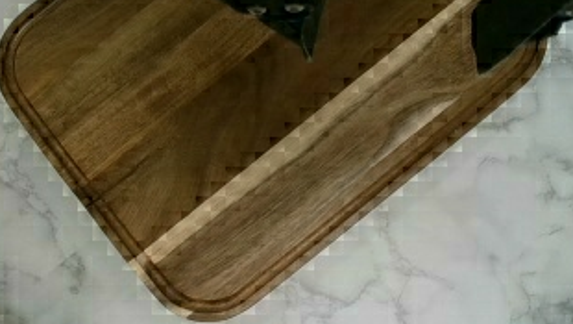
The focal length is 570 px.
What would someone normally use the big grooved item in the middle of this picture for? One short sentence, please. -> It is normally used for cutting or serving food.
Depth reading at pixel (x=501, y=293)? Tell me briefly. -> It's 45.6 cm away.
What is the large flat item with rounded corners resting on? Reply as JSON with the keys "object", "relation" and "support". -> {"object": "wooden board", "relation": "on", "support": "marble-patterned surface"}
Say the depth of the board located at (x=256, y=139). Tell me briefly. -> It's roughly 46.1 cm from the lens.
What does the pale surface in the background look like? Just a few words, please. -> White marble with grey veins
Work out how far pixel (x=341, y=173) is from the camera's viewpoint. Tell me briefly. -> Estimated at 45.6 cm.
